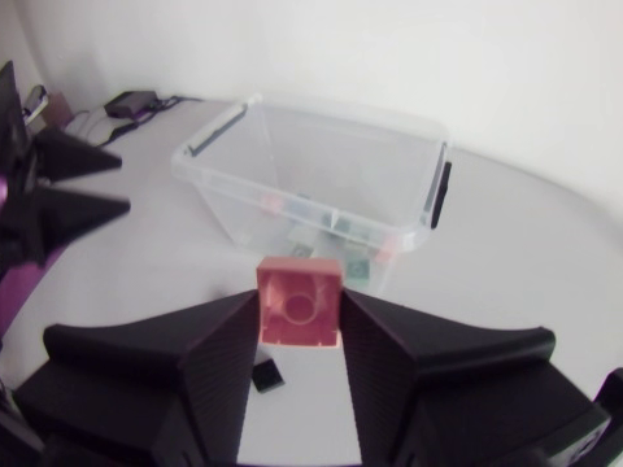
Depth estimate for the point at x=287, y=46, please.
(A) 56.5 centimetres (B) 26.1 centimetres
(A)
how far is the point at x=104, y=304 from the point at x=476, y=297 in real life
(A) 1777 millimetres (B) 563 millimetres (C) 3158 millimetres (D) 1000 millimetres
(B)
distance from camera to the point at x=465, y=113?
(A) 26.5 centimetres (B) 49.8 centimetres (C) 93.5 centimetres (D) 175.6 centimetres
(B)
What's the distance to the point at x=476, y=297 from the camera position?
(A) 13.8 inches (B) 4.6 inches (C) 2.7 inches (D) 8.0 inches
(A)
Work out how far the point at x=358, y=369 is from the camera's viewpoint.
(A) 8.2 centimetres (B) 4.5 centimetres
(A)
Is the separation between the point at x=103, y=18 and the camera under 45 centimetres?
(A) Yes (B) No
(B)
